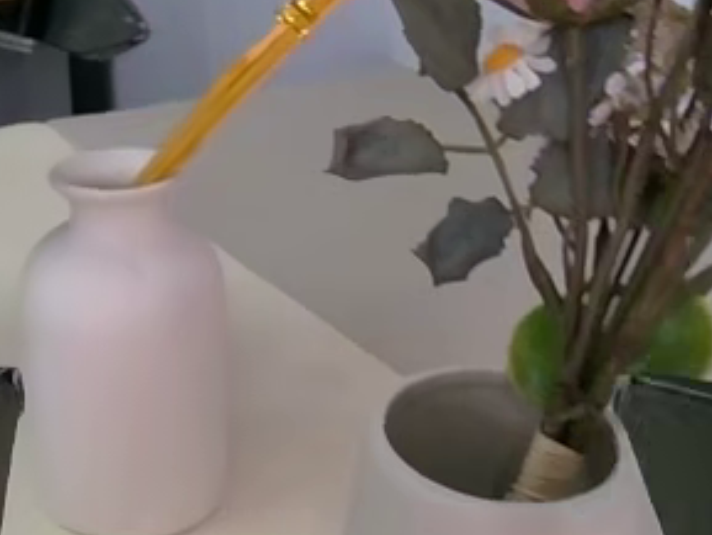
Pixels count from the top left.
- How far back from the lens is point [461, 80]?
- approximately 203 mm
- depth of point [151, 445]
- approximately 343 mm
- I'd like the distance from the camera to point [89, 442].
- approximately 338 mm
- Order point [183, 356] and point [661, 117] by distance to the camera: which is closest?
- point [661, 117]
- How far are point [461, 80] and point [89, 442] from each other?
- approximately 204 mm
